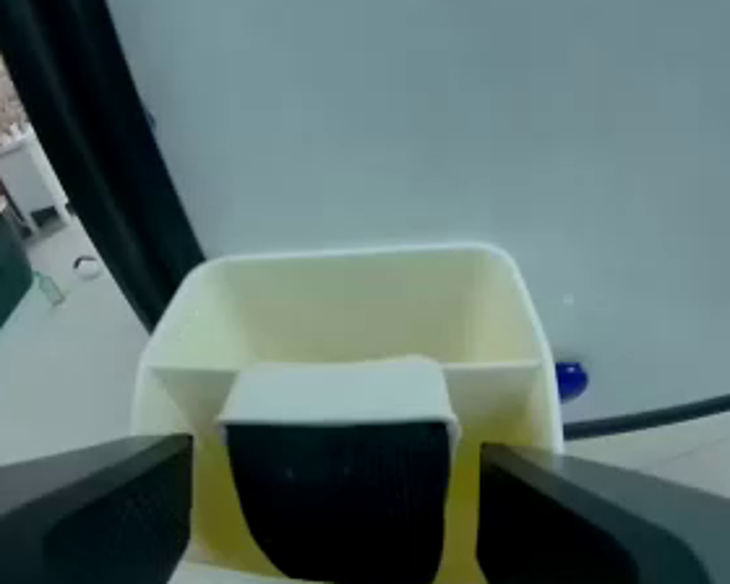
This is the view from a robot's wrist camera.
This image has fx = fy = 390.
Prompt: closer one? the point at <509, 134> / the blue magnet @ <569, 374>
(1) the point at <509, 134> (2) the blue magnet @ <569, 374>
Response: 1

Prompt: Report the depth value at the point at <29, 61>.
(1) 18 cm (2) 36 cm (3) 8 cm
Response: 3

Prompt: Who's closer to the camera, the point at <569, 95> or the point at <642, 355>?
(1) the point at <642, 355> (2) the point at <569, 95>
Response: 2

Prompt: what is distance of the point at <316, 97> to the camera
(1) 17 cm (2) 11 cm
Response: 2

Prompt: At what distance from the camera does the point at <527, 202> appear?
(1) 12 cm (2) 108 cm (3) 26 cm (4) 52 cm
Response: 1

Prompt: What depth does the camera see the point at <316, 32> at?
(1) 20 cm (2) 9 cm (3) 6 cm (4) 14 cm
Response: 2

